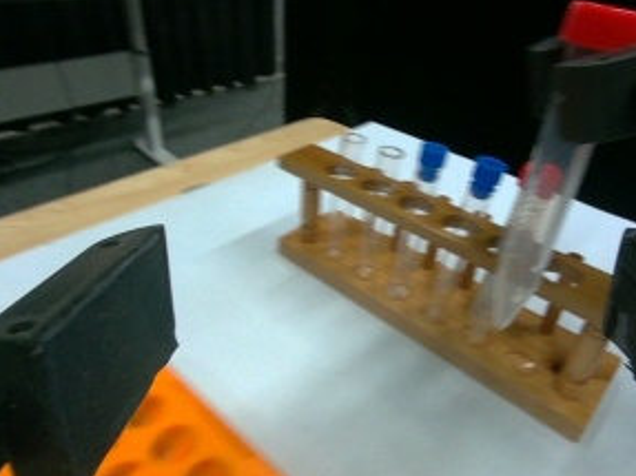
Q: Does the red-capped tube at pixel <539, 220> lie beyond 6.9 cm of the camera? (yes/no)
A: yes
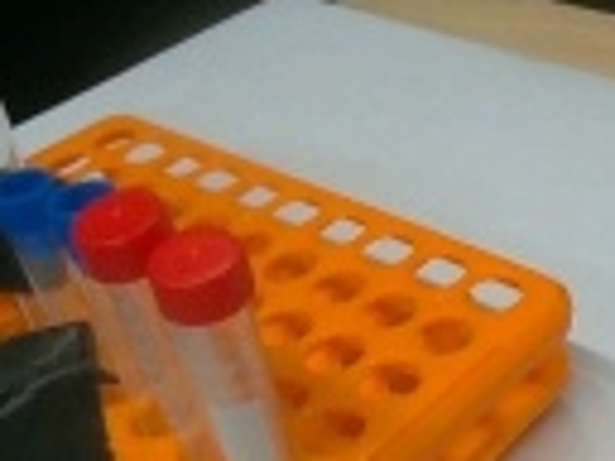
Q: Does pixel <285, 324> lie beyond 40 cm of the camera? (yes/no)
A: no
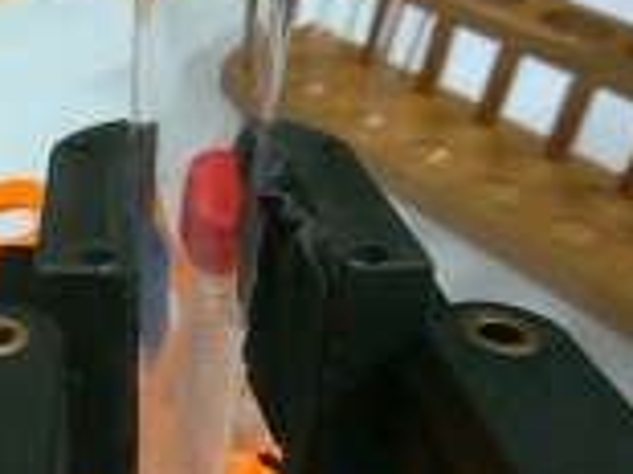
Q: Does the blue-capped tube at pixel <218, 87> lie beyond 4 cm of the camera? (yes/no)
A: yes
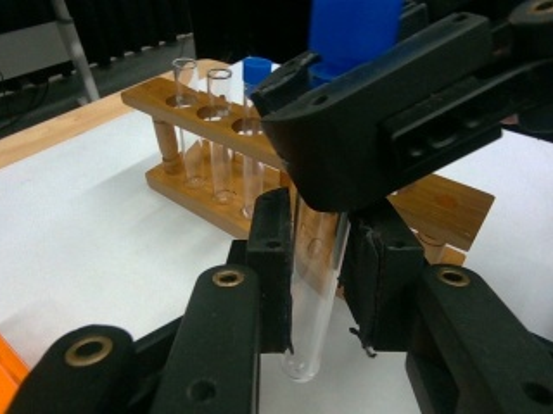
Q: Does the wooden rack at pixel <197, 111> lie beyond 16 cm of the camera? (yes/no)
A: yes
